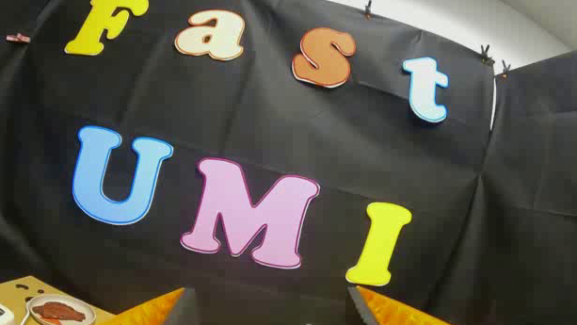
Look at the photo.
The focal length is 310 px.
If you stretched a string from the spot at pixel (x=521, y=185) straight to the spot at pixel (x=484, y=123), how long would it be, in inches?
12.4 in
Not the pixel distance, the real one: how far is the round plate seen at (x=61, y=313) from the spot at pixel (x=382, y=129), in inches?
44.8 in
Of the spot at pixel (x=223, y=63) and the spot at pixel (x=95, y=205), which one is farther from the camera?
the spot at pixel (x=223, y=63)
